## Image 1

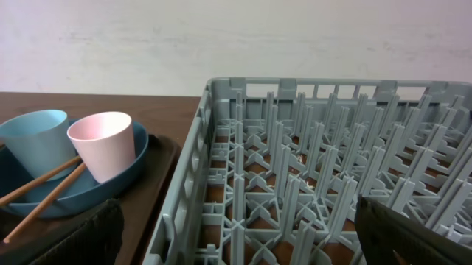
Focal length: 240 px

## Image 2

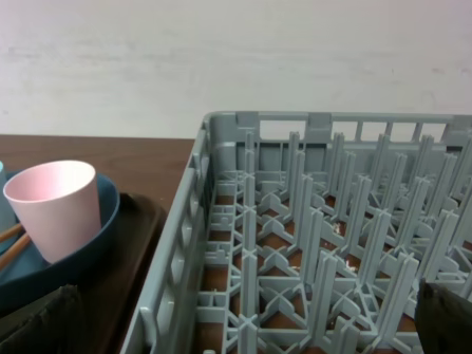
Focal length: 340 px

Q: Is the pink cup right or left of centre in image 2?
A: left
